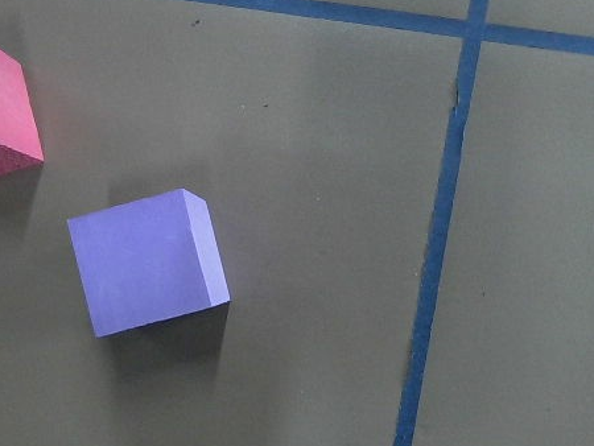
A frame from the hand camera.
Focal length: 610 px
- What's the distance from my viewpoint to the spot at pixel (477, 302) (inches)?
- Depth: 13.6 in.
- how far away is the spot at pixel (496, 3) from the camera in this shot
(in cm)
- Somewhere near 35.8 cm.
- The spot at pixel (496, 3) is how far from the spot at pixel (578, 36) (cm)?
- 4.9 cm or so.
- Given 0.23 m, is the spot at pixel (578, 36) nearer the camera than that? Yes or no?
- No.
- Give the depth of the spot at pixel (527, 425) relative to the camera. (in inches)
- It's 13.3 in away.
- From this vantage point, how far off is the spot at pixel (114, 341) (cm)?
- It's about 34.9 cm away.
